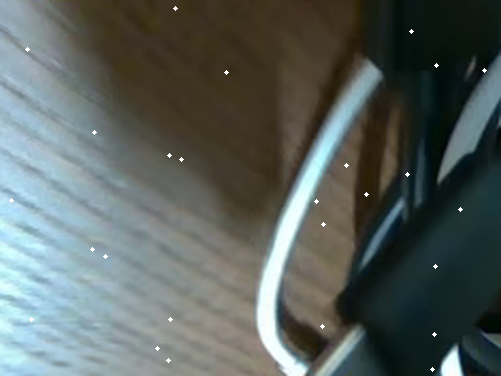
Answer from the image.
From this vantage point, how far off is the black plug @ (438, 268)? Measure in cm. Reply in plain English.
9.0cm.
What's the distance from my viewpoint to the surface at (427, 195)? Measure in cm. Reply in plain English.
9.9cm.
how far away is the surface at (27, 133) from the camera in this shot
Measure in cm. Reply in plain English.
10.7cm from the camera.
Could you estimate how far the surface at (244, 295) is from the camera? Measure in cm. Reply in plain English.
The camera is 12.8cm from the surface at (244, 295).
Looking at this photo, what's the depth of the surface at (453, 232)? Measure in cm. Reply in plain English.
That's 9.0cm.
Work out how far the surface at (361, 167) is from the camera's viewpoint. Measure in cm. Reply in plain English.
I'd say 11.9cm.
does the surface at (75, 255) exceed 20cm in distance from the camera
no
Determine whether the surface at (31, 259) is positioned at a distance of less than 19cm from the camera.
yes
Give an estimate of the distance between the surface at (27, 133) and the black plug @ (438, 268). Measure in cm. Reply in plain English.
Around 6.2cm.
